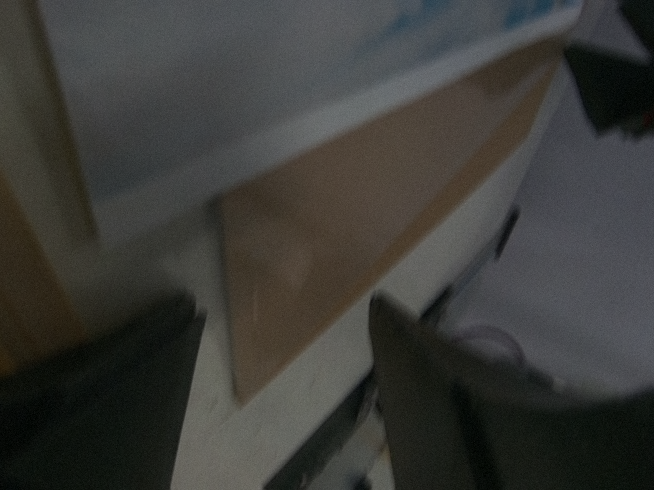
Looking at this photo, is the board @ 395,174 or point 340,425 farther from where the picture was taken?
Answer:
point 340,425
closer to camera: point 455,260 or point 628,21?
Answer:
point 628,21
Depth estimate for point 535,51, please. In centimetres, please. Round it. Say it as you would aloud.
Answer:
thirty-four centimetres
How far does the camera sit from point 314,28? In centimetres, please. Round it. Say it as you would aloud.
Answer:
thirteen centimetres
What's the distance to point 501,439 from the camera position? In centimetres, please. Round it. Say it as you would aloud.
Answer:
five centimetres
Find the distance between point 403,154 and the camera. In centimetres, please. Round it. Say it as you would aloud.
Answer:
twenty-three centimetres
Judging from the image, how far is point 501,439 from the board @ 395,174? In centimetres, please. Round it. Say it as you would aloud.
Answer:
twenty centimetres
